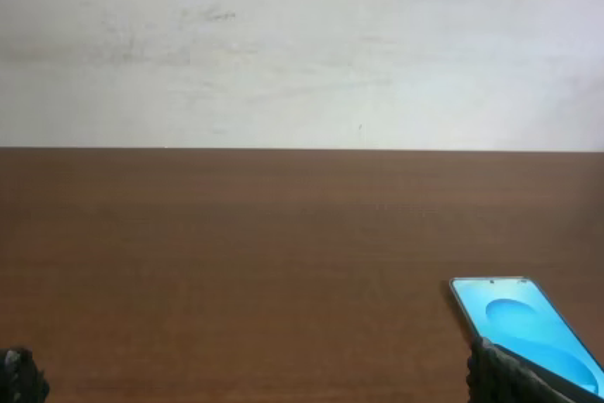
Q: lateral offset of the phone at (513, 314) from the end effector's fingertips. In centimeters, please. Leave out the unit. Count right as positive.
+19.0
fingertips to the phone at (513, 314), forward component along the gripper's pointing direction only? In centimeters, please. Leave out the unit.
19.9
